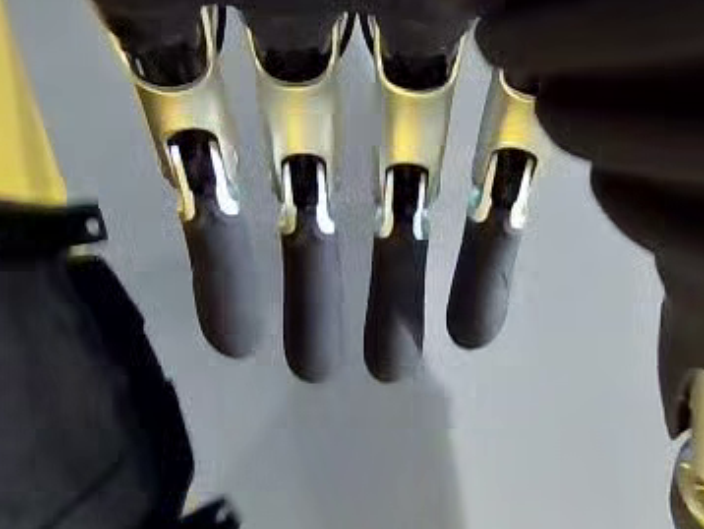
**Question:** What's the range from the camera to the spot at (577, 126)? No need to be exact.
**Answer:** About 3 inches

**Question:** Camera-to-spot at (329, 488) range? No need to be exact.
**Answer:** About 28 inches

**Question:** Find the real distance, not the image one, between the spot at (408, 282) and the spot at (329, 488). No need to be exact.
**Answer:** About 24 inches

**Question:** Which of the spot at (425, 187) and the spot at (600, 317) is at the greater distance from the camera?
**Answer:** The spot at (600, 317)

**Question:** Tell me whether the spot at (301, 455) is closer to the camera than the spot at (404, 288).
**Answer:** Nope

